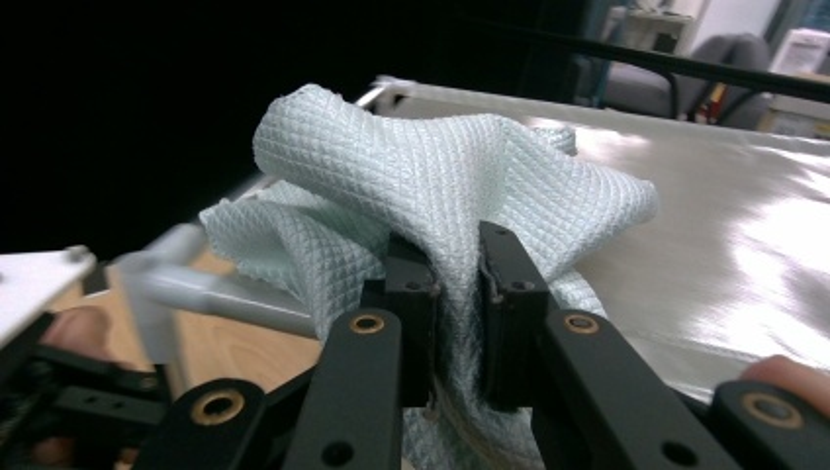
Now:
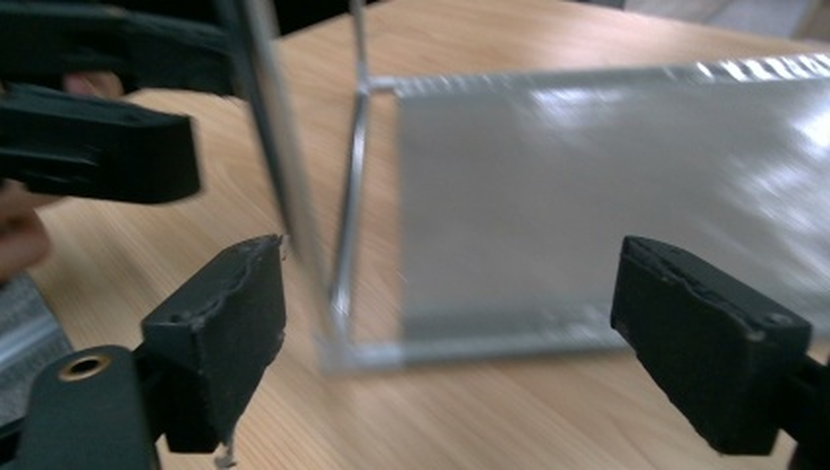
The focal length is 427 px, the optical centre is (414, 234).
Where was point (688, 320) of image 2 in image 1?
on the gripper
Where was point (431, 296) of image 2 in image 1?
out of view
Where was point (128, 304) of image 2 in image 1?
out of view
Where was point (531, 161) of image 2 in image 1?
hidden
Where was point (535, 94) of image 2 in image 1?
hidden
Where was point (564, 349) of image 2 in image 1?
out of view
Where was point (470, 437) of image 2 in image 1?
out of view
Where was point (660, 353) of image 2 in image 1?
on the gripper
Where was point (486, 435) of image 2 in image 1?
out of view
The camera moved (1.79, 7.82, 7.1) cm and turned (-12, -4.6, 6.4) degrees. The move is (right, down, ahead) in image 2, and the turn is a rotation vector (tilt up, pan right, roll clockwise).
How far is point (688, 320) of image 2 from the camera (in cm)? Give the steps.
Same point in image 1: it moves with the camera, so can't triangulate
Depth ~ 7.3 cm
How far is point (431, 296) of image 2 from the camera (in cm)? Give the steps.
Same point in image 1: out of view, so can't triangulate
Depth ~ 20.8 cm
